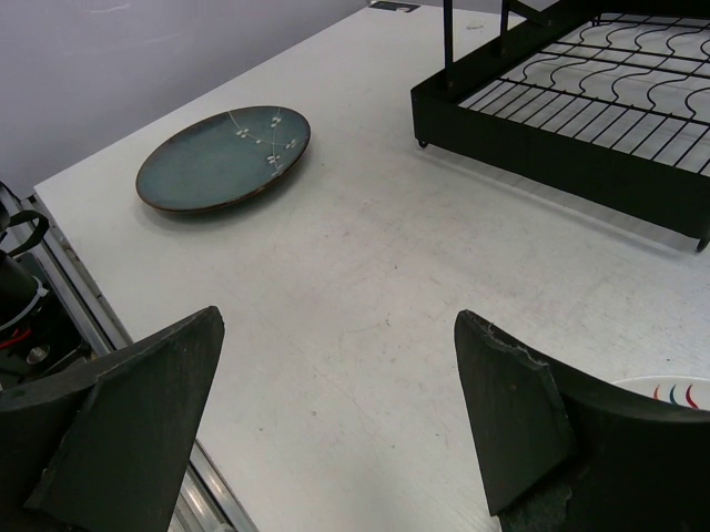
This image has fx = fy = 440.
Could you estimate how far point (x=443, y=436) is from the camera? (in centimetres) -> 27.0
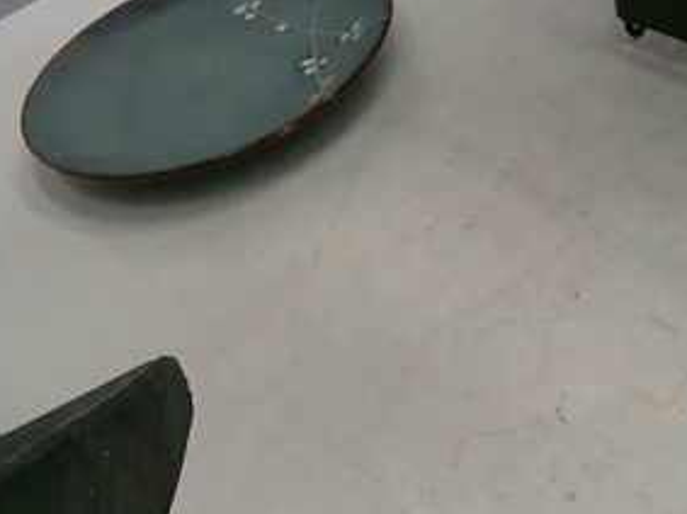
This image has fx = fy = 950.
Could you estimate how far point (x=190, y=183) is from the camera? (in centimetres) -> 50.6
